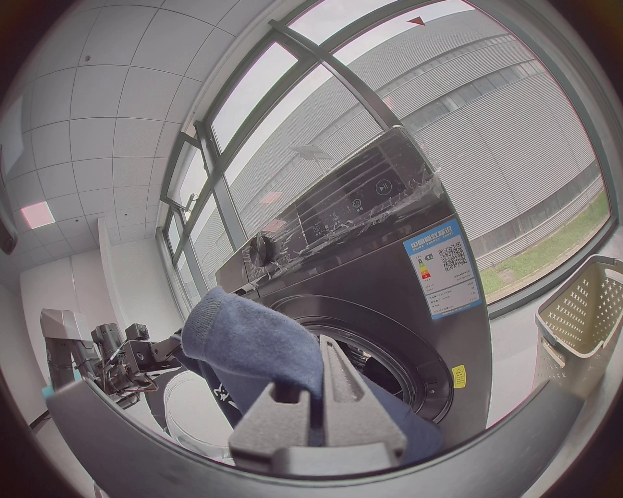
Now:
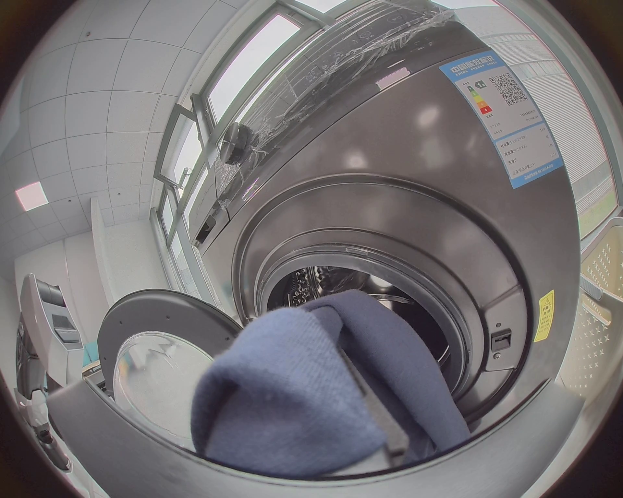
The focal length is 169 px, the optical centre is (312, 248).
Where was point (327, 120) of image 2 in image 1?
[328, 263]
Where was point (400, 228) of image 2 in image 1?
[369, 327]
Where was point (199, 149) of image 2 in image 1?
[205, 177]
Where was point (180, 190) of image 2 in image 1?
[187, 213]
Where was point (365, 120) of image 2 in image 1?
[351, 270]
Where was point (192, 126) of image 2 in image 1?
[196, 153]
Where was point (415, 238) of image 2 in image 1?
[377, 333]
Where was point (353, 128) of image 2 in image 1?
[344, 273]
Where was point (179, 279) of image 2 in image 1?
[185, 297]
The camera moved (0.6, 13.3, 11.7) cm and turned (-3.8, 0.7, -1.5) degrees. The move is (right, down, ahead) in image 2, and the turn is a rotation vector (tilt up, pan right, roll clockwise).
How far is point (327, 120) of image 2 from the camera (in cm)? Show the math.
In image 1: (328, 263)
Lens distortion: too large to triangulate
Depth by eye ≈ 14.2 cm
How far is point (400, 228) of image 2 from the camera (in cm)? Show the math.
In image 1: (369, 327)
Lens distortion: too large to triangulate
Depth by eye ≈ 14.2 cm
